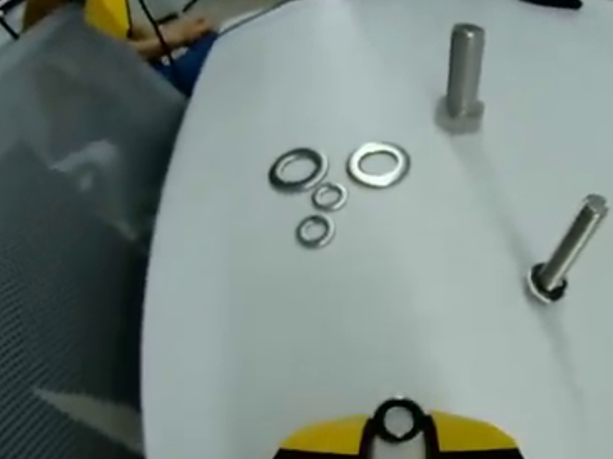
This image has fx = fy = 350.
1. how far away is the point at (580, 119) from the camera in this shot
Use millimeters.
It's 190mm away.
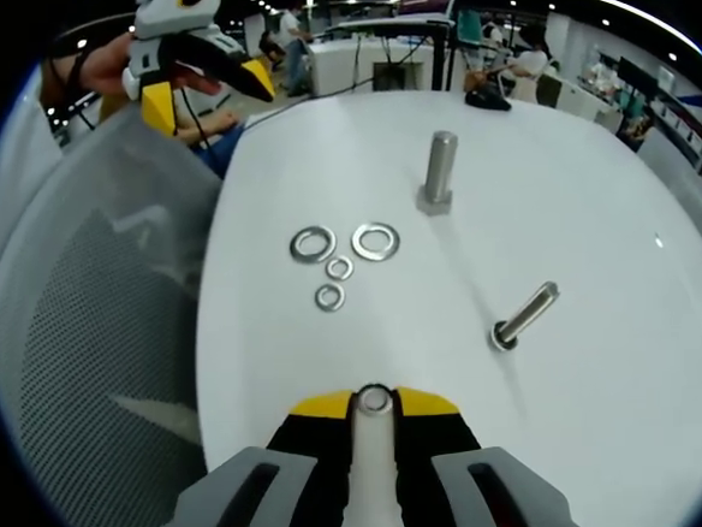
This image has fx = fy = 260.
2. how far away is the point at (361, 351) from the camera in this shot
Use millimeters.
It's 140mm away.
